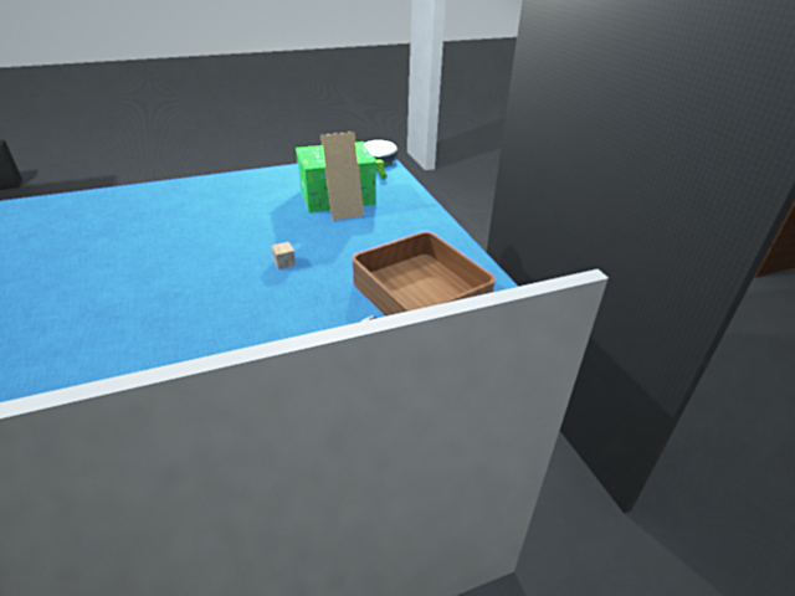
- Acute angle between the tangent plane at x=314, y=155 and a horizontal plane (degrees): 0 degrees
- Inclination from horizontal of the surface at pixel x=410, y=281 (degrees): 0 degrees
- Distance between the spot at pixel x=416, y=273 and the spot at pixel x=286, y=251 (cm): 21.5 cm
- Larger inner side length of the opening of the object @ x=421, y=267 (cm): 16.5 cm
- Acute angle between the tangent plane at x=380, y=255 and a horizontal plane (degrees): 89 degrees
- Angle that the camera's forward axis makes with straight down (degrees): 53 degrees
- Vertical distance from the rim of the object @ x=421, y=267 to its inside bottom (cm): 4.2 cm
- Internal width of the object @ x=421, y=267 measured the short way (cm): 14.5 cm
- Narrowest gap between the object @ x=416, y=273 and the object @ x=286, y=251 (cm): 10.7 cm
